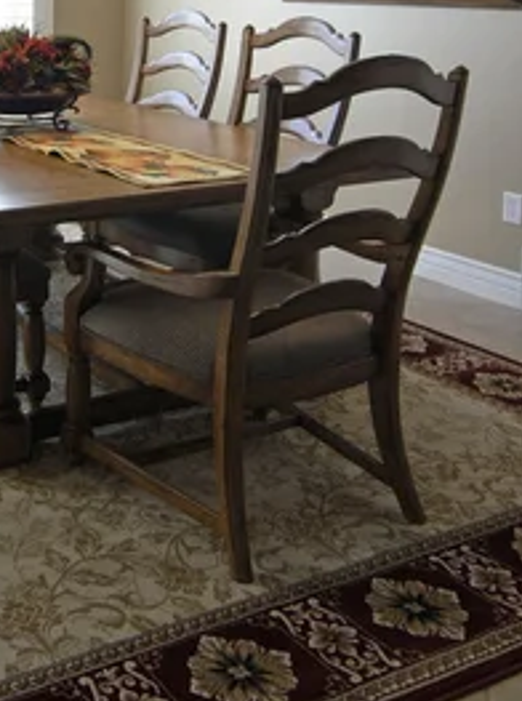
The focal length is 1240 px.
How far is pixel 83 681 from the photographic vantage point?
2.14 metres

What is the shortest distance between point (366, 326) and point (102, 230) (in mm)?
1105

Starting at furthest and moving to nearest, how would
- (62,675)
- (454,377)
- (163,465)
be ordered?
(454,377), (163,465), (62,675)

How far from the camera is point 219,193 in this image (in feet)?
9.18

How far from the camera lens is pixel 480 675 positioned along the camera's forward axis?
223 centimetres

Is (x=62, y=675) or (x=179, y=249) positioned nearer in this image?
(x=62, y=675)

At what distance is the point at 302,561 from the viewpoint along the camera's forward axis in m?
2.61

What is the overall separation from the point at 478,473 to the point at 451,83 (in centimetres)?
103

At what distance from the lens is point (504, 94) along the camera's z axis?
180 inches

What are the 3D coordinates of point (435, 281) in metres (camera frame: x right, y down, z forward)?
(0.69, -0.28, 5.00)

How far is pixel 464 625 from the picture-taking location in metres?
2.38

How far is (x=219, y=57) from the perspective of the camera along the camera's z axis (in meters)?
4.20

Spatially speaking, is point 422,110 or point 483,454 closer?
point 483,454

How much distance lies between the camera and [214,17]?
5972 millimetres

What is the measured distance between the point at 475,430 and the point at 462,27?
76.5 inches

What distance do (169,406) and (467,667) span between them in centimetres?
113

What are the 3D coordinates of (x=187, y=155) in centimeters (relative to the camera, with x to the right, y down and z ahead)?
(-19, -50, 316)

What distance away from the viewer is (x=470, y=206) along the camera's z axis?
4.81 meters

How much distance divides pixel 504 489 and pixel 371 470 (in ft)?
1.21

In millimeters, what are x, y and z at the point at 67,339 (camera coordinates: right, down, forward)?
(-451, -25, 2883)

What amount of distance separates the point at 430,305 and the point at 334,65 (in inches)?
48.3

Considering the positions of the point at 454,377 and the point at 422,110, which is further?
the point at 422,110

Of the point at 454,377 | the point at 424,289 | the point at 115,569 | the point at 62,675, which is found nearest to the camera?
the point at 62,675
